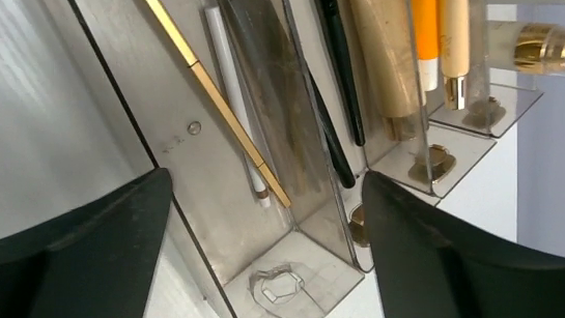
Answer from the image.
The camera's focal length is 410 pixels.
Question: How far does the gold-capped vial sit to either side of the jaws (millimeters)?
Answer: right: 184

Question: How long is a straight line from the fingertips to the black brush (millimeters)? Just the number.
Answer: 140

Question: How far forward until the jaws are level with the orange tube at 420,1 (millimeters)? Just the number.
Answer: 158

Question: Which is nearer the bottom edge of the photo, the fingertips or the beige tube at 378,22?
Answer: the fingertips

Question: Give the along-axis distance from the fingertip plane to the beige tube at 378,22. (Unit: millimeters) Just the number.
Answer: 137

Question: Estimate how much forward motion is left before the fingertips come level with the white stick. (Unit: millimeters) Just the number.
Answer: 78

